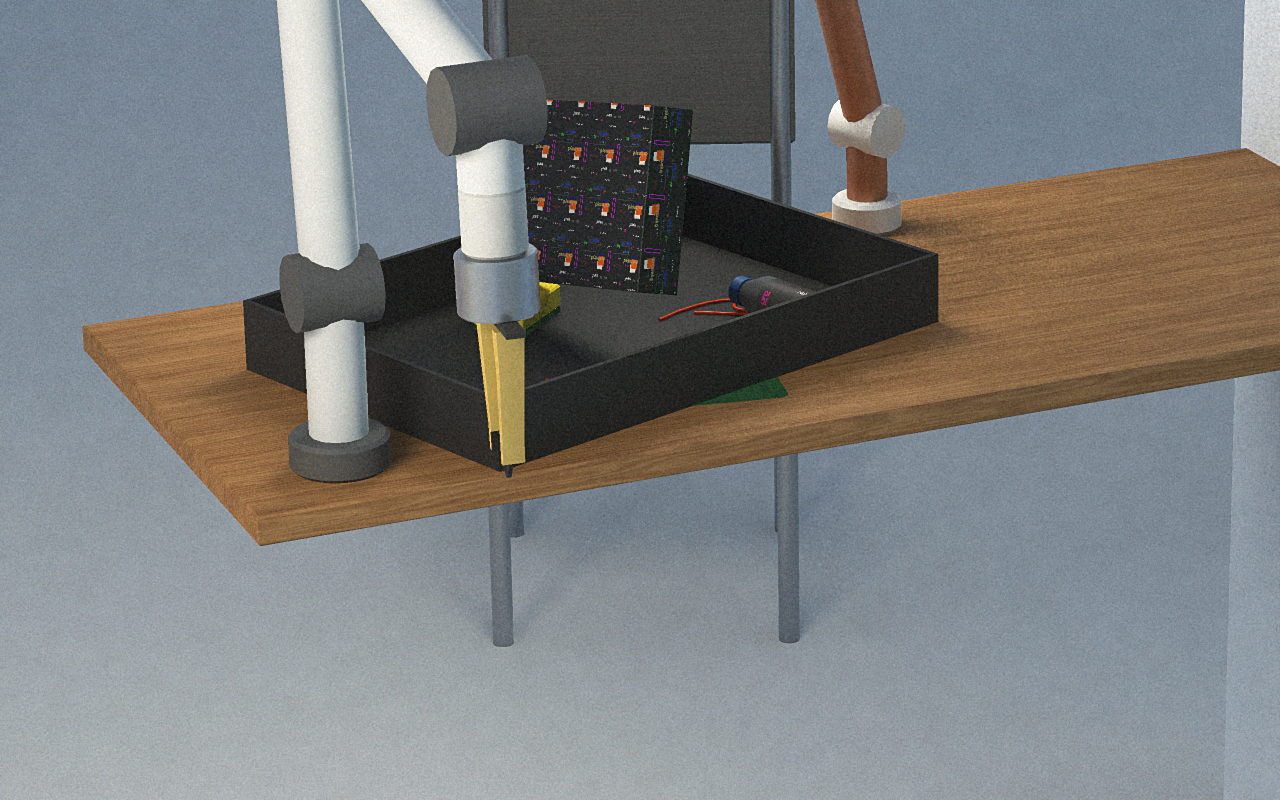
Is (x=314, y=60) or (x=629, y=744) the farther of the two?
(x=629, y=744)

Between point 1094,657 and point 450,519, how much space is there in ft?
3.31

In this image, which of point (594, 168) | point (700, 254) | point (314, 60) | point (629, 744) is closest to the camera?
point (314, 60)

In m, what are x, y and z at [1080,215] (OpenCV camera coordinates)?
(0.489, -0.205, 5.156)

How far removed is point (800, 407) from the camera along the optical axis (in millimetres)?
4615

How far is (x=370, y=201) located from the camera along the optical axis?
26.033 feet

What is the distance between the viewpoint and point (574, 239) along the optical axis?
15.574ft

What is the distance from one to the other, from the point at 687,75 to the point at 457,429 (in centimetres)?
185.9

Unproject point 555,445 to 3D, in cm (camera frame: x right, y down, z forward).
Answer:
(-8.2, 4.4, 451.0)

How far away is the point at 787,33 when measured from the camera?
6254mm

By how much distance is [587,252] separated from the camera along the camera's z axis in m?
4.73

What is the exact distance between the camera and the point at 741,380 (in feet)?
15.30

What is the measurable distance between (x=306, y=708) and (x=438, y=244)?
49.86 inches

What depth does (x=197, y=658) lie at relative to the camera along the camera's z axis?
6.14 metres

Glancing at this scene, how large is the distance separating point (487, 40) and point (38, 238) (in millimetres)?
1727

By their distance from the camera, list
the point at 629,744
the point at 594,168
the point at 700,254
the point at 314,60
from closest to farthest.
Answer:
the point at 314,60 → the point at 594,168 → the point at 700,254 → the point at 629,744

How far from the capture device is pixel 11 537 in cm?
655.3

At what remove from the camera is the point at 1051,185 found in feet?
17.25

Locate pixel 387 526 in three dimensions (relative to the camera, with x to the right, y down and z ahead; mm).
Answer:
(-357, 179, 6563)

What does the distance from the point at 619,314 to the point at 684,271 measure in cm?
15.0

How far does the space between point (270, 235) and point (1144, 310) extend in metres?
3.14

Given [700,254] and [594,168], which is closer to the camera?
[594,168]

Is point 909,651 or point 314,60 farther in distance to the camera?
point 909,651
